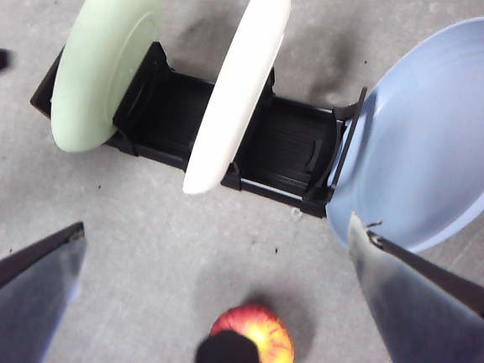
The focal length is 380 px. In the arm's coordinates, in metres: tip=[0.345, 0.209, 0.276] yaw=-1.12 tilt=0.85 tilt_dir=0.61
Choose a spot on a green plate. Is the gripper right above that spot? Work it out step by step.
Green plate: at (105, 52)
Going straight down, the gripper lands at: (265, 308)
Error right in the image ≈ -0.113 m
Error up in the image ≈ 0.179 m
Image right, in the arm's axes = (cos(yaw), sin(yaw)) = (cos(-1.12), sin(-1.12)) = (0.436, -0.900)
Image up, in the arm's axes = (-sin(yaw), cos(yaw)) = (0.900, 0.436)
Move = error right × image right + error up × image up = -0.113 × (0.436, -0.900) + 0.179 × (0.900, 0.436) = (0.112, 0.180) m
Goal = tip + move = (0.345, 0.209) + (0.112, 0.180) = (0.457, 0.389) m
Distance to move = √(0.112² + 0.180²) = 0.212 m
Lined up (within 0.02 m)? 0.212 ≥ 0.02, so no
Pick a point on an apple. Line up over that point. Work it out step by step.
Apple: at (265, 330)
Going straight down, the gripper lands at: (265, 308)
Error right in the image ≈ 0.003 m
Error up in the image ≈ -0.021 m
Image right, in the arm's axes = (cos(yaw), sin(yaw)) = (cos(-1.12), sin(-1.12)) = (0.436, -0.900)
Image up, in the arm's axes = (-sin(yaw), cos(yaw)) = (0.900, 0.436)
Move = error right × image right + error up × image up = 0.003 × (0.436, -0.900) + (-0.021) × (0.900, 0.436) = (-0.018, -0.012) m
Goal = tip + move = (0.345, 0.209) + (-0.018, -0.012) = (0.327, 0.197) m
Distance to move = √((-0.018)² + (-0.012)²) = 0.022 m
Lined up to begin with (within 0.02 m)? 0.022 ≥ 0.02, so no
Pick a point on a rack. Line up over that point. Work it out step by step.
Rack: at (172, 118)
Going straight down, the gripper lands at: (265, 308)
Error right in the image ≈ -0.100 m
Error up in the image ≈ 0.206 m
Image right, in the arm's axes = (cos(yaw), sin(yaw)) = (cos(-1.12), sin(-1.12)) = (0.436, -0.900)
Image up, in the arm's axes = (-sin(yaw), cos(yaw)) = (0.900, 0.436)
Move = error right × image right + error up × image up = -0.100 × (0.436, -0.900) + 0.206 × (0.900, 0.436) = (0.142, 0.180) m
Goal = tip + move = (0.345, 0.209) + (0.142, 0.180) = (0.487, 0.389) m
Distance to move = √(0.142² + 0.180²) = 0.229 m
Lined up to begin with (within 0.02 m)? 0.229 ≥ 0.02, so no
